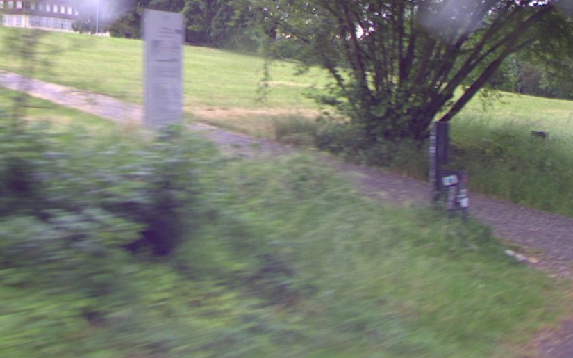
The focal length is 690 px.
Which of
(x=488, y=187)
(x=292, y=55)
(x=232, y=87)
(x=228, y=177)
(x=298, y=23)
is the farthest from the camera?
(x=232, y=87)

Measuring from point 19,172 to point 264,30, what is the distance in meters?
8.15

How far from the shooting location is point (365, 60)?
12.2 meters

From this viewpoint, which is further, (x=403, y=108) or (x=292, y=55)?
(x=292, y=55)

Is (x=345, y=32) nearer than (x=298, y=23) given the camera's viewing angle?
Yes

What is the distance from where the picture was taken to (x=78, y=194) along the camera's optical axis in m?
4.95

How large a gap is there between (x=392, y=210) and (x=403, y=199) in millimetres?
300

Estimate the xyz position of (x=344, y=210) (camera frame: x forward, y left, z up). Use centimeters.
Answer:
(685, -53, -28)

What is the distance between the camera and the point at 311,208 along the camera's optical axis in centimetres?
665

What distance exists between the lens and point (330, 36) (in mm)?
12421

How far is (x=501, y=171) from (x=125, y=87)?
618 cm

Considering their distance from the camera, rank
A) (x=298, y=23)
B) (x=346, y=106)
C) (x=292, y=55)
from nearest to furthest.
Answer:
(x=346, y=106) → (x=292, y=55) → (x=298, y=23)

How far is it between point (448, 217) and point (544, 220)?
2.00 metres

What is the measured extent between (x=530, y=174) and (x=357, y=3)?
3506 millimetres

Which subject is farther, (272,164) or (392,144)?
(392,144)

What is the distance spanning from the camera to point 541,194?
9.84 metres

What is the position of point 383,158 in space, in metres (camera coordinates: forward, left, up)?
(10.88, -1.44, 0.31)

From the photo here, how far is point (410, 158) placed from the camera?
422 inches

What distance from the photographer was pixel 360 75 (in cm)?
1121

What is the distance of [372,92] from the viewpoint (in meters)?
11.4

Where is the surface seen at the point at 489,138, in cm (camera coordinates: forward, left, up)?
(1418, -386, 78)

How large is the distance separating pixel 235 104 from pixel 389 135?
5156 mm

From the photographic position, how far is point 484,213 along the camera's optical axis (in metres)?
8.36
